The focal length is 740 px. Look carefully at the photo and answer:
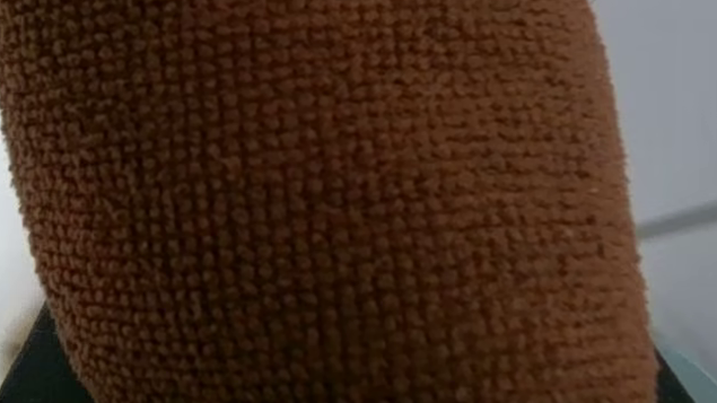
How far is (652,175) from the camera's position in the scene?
0.308m

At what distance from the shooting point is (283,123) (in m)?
0.052

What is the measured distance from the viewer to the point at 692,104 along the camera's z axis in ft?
1.051

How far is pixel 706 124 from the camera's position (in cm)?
32.0

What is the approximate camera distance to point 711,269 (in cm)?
30.7

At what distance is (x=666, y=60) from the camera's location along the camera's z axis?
1.053 ft

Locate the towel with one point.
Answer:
(307,126)

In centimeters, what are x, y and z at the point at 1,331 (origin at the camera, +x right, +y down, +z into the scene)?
(-10.5, 3.9, 20.5)

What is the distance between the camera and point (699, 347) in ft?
0.972

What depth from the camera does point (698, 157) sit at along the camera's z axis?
31.6 cm

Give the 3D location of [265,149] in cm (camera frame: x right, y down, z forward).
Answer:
(-0.7, -0.4, 5.2)
